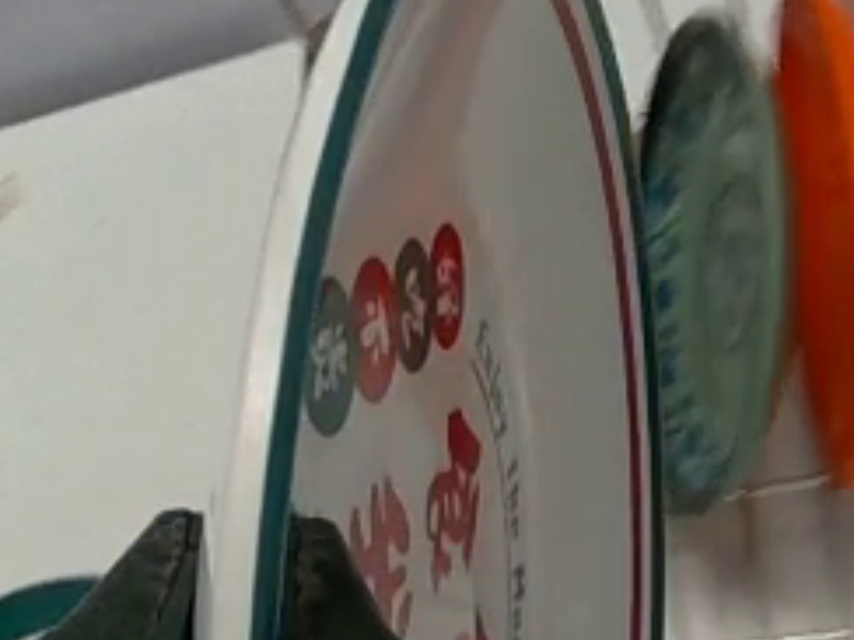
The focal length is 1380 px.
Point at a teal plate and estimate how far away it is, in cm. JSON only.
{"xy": [715, 187], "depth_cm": 42.5}
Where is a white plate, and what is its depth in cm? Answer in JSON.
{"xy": [449, 379], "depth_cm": 19.6}
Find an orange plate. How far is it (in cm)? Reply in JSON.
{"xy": [838, 117], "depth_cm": 33.4}
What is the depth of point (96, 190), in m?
0.683
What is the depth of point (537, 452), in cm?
23.2
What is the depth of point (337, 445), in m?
0.161
